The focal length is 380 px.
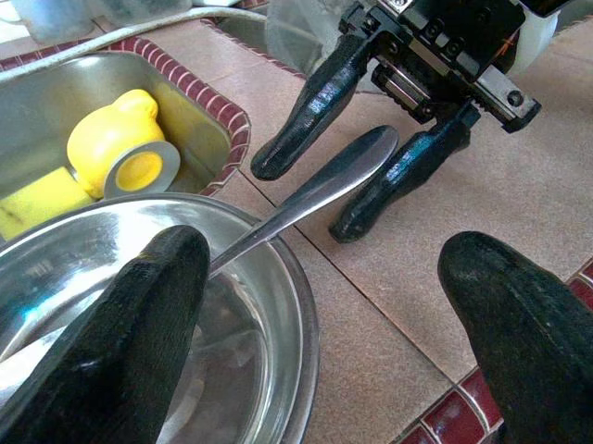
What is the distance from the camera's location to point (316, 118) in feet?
0.529

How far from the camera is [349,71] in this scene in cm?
15.9

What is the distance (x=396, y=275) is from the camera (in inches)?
6.51

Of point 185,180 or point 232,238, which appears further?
point 185,180

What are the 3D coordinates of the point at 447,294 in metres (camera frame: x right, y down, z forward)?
(0.038, 0.019, 0.097)

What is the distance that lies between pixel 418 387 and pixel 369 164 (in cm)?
8.5

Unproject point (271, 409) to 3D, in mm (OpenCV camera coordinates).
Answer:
(-9, 63, 125)

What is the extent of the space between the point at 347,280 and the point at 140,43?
36.4 cm

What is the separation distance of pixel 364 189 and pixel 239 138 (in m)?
0.121

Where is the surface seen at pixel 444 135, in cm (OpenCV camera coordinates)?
(6.2, -3.7, 16.2)

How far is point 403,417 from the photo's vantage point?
0.127 metres

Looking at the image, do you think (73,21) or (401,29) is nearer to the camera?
(401,29)

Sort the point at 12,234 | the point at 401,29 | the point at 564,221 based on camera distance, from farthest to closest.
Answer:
1. the point at 12,234
2. the point at 564,221
3. the point at 401,29

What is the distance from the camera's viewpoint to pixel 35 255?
6.42 inches

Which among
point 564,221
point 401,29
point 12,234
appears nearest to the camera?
point 401,29

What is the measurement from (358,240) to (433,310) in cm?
4.6

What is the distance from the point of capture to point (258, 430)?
0.125m

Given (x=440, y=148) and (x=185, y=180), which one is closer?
(x=440, y=148)

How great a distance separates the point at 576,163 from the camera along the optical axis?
213 millimetres

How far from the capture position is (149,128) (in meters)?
0.399

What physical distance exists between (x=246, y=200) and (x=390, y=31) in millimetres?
108

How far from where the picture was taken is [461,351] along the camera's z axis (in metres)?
0.141

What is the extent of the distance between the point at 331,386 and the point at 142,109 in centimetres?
35.9
